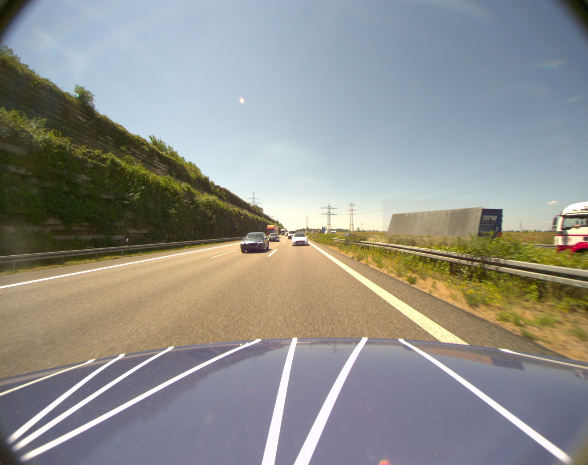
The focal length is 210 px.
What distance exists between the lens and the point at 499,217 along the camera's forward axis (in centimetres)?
1744

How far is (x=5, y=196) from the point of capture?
1140cm

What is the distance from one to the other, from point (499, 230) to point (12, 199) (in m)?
34.2

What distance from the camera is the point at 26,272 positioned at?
10110 mm

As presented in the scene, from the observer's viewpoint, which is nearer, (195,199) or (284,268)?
(284,268)

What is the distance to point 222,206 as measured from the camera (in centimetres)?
4731

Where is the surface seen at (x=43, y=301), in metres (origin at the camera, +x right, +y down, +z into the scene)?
(-6.61, 1.76, 5.43)

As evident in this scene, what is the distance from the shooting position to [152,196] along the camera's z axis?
79.4 feet

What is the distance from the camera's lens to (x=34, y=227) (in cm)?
1282

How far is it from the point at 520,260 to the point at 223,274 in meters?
9.19

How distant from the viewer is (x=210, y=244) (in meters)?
30.4

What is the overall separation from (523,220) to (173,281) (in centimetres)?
2583

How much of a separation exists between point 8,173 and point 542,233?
154ft

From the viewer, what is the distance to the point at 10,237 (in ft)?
38.4

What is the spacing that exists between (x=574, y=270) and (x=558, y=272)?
570 mm

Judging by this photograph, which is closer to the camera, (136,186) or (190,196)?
(136,186)

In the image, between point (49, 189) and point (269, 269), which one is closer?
point (269, 269)

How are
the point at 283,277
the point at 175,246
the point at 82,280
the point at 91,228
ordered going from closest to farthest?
the point at 283,277 → the point at 82,280 → the point at 91,228 → the point at 175,246

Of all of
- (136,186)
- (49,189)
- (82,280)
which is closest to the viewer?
(82,280)

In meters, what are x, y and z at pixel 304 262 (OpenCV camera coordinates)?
(0.49, 1.50, 11.37)

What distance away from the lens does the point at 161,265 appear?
1131 centimetres

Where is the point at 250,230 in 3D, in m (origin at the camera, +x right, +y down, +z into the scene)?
(-15.78, -1.47, 73.56)

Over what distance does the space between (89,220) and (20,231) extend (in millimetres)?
4258
